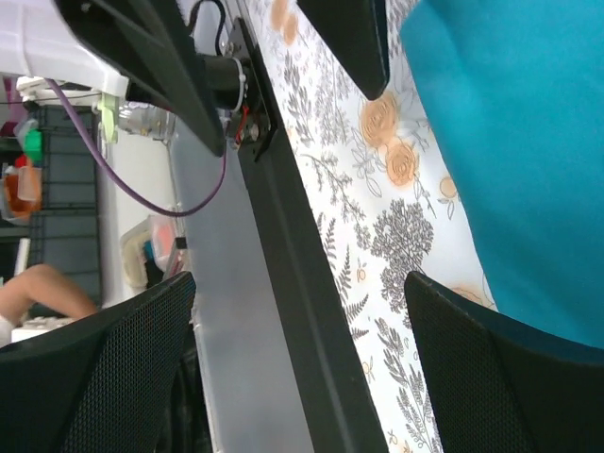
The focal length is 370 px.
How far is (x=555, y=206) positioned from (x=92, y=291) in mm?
2354

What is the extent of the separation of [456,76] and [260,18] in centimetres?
32.9

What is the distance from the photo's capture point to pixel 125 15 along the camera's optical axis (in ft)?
0.379

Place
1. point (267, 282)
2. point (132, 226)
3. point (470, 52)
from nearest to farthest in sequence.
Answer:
point (470, 52)
point (267, 282)
point (132, 226)

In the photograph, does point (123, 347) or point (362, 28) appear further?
point (362, 28)

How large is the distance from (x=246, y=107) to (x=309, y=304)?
25.5cm

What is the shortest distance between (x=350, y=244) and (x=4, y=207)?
2.593 meters

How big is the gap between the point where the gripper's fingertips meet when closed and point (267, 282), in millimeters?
304

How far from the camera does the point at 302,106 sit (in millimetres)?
355

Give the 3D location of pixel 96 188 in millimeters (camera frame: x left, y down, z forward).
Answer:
(1295, -267, 2317)

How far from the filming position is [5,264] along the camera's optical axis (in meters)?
2.087

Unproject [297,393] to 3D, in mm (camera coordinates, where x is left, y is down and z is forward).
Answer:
(5, 172, 392)

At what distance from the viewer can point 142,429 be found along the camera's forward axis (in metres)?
0.100

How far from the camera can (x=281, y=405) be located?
43.0 cm

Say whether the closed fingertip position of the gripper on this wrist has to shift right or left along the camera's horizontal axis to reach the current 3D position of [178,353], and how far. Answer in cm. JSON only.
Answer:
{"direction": "left", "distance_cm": 4.2}

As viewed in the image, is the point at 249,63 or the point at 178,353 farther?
the point at 249,63

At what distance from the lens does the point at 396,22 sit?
24.3 cm

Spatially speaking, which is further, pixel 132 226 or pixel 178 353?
pixel 132 226

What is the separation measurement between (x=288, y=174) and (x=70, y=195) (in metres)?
2.322

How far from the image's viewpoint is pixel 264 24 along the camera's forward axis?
1.384 feet

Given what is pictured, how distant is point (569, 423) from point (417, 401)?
204mm

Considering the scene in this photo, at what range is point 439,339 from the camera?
0.111m

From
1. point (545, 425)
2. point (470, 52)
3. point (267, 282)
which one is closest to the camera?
point (545, 425)

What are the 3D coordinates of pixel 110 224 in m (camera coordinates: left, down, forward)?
(1.179, -0.040, 2.269)

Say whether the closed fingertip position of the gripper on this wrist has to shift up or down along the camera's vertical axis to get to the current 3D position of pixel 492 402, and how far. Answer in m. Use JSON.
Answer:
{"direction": "down", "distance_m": 0.019}

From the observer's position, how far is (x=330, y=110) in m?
0.314

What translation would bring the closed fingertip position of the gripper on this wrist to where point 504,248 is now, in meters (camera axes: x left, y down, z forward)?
(-0.090, -0.011, 0.012)
